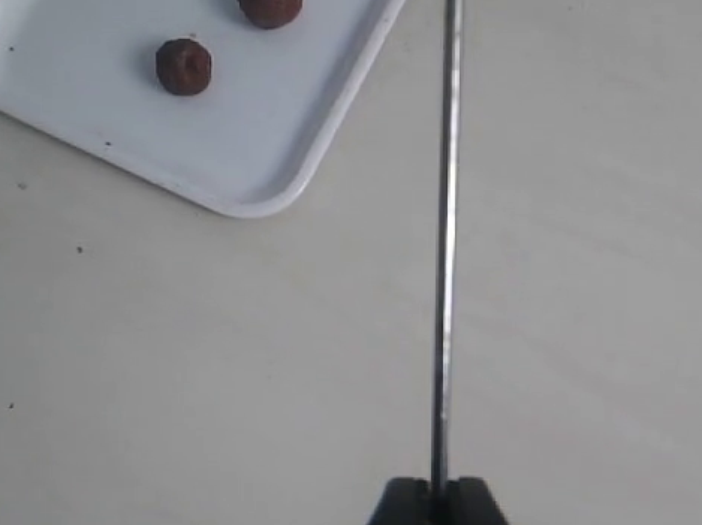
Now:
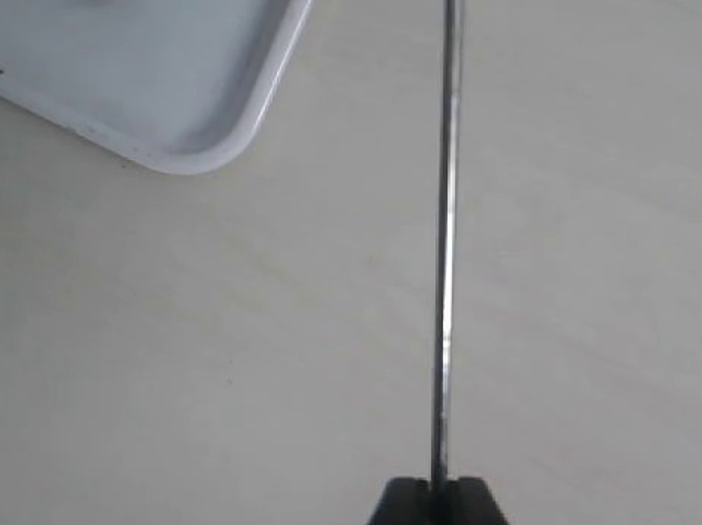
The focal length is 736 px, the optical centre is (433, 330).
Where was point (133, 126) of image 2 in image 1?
[210, 184]
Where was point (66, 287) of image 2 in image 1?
[142, 304]
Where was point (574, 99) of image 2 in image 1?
[538, 172]
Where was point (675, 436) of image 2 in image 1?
[620, 413]
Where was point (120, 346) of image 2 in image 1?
[182, 350]
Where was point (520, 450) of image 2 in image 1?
[502, 428]
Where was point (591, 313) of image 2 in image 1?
[555, 321]
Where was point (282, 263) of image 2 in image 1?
[318, 285]
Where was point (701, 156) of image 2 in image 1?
[628, 211]
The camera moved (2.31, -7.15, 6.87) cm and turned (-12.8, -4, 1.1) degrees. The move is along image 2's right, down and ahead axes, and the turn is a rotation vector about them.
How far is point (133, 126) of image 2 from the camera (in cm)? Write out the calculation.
In image 1: (210, 184)
Lens distortion: small
Corrected for the turn = (210, 184) rotated by (12.8, 4, -1.1) degrees = (247, 11)
Parallax in y = 11 - 126 = -115 px
Pixels from centre = 11 - 330 = -319 px
Depth = (focal length * move down - pixels from centre * move ahead) / parallax = (736 * (-7.15) - (-319) * 6.87) / (-115) = (-5262.4 - (-2191.53)) / (-115) = -3070.87 / (-115) = 26.7 cm
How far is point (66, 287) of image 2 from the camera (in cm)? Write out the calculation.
In image 1: (142, 304)
Lens distortion: small
Corrected for the turn = (142, 304) rotated by (12.8, 4, -1.1) degrees = (190, 143)
Parallax in y = 143 - 287 = -144 px
Pixels from centre = 143 - 330 = -187 px
Depth = (focal length * move down - pixels from centre * move ahead) / parallax = (736 * (-7.15) - (-187) * 6.87) / (-144) = (-5262.4 - (-1284.69)) / (-144) = -3977.71 / (-144) = 27.6 cm
